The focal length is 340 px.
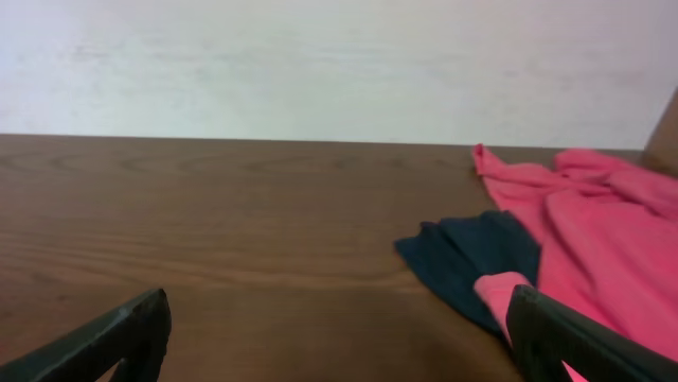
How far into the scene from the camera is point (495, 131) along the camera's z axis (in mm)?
597

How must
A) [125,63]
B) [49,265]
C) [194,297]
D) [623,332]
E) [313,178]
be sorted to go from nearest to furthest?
[623,332] < [194,297] < [49,265] < [313,178] < [125,63]

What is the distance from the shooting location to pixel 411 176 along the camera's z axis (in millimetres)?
513

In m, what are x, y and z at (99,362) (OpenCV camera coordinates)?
(-0.046, 0.034, 0.067)

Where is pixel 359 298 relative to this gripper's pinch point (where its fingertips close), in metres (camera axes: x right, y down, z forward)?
(0.022, 0.065, 0.219)

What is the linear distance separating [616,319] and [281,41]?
51.9 centimetres

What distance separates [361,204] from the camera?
17.49 inches

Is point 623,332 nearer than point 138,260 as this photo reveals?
Yes

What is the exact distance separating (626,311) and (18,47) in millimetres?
843

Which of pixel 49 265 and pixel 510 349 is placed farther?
pixel 49 265

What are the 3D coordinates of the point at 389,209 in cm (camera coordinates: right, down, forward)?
(6.8, 2.6, 43.6)

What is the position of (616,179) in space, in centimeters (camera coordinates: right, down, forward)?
(36.2, -1.2, 43.9)

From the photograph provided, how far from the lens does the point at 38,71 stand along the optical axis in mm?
562

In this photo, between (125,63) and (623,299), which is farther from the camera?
(125,63)

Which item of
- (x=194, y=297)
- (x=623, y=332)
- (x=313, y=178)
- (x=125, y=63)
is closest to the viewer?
(x=623, y=332)

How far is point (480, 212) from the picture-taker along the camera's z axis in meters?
0.43

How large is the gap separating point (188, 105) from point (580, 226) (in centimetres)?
58.1

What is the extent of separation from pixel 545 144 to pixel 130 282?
656 millimetres

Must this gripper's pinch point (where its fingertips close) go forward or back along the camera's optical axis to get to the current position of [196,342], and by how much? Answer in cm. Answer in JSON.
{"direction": "forward", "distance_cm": 17.7}

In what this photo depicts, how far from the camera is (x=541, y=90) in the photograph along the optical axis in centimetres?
56.1

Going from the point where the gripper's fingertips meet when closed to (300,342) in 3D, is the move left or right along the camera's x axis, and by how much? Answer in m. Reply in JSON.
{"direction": "left", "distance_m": 0.028}

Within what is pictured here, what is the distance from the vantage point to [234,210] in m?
0.42

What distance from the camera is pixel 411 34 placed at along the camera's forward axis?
1.713 feet

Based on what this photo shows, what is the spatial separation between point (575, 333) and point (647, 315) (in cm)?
26.6

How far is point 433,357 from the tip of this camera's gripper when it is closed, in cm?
21.1

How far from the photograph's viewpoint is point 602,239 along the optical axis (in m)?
0.32

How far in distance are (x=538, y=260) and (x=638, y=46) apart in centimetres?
43.6
